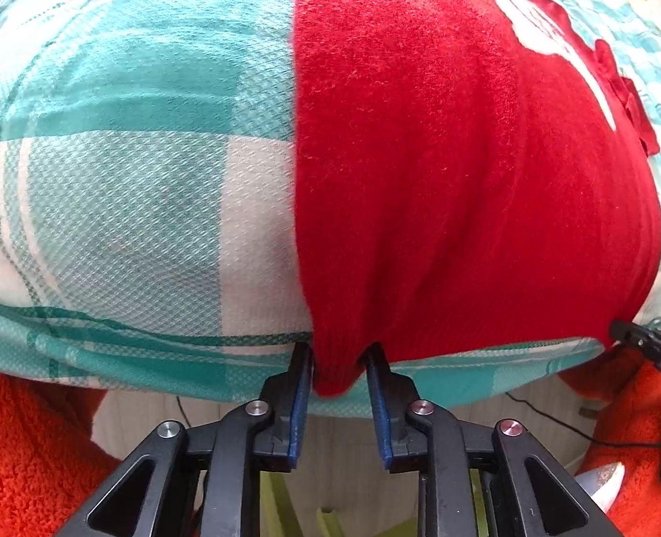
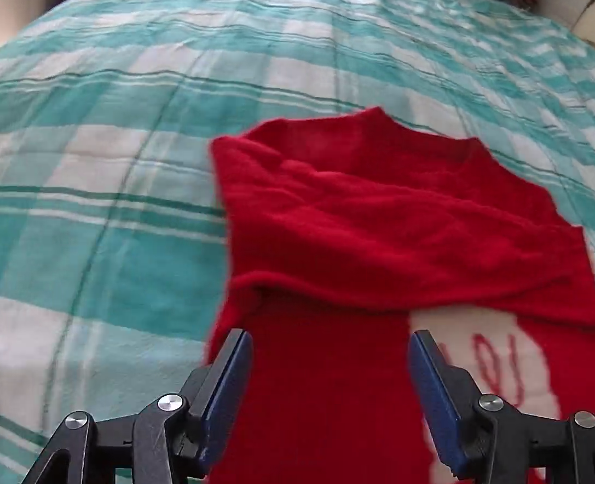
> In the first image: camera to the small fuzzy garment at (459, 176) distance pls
8.4 cm
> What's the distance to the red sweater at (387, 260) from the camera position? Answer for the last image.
22.0 cm
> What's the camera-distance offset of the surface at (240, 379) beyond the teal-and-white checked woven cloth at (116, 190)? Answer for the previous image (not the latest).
4.2 cm
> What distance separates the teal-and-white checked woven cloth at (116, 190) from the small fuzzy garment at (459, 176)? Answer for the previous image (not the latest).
10.4 cm
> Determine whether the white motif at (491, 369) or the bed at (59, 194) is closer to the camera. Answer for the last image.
the white motif
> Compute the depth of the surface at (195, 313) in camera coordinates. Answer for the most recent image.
19.2 cm
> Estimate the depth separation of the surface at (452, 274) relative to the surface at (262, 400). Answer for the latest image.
6.2 cm
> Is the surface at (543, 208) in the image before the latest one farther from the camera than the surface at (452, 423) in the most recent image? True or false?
true
